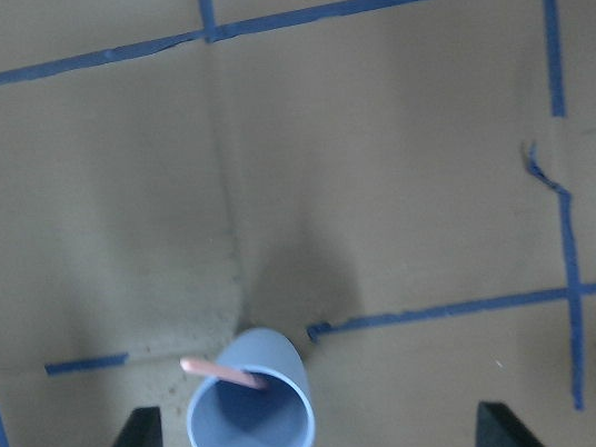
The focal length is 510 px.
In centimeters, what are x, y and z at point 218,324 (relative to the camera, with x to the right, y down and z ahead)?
(-6.4, 8.2, 41.4)

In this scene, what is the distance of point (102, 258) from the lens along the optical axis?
0.408m

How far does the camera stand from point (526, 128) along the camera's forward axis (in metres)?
0.383

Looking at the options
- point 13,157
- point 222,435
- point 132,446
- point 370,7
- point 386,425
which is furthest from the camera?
point 386,425

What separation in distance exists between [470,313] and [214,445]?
217 millimetres

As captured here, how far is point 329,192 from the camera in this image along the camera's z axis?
39.5 centimetres

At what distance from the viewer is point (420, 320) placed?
0.409m

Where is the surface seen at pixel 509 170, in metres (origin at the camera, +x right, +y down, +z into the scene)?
(0.158, -0.039, 0.389)

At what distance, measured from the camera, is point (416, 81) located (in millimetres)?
380

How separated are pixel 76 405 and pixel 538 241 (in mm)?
399

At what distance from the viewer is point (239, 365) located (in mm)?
312

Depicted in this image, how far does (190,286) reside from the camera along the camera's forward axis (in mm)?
410

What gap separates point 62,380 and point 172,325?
0.109 m

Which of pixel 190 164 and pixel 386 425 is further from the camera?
pixel 386 425

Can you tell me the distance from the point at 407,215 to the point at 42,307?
304 mm

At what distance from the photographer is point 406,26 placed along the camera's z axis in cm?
37.4

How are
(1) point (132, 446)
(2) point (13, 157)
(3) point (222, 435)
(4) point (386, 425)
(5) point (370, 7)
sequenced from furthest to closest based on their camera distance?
1. (4) point (386, 425)
2. (2) point (13, 157)
3. (5) point (370, 7)
4. (3) point (222, 435)
5. (1) point (132, 446)

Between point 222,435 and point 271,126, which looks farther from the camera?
point 271,126

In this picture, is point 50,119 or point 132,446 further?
point 50,119

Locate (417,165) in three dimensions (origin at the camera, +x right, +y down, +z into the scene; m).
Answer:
(0.090, -0.044, 0.390)

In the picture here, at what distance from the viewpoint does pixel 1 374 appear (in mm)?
427

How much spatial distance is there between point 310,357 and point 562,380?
0.201 metres

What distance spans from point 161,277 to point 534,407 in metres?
0.318
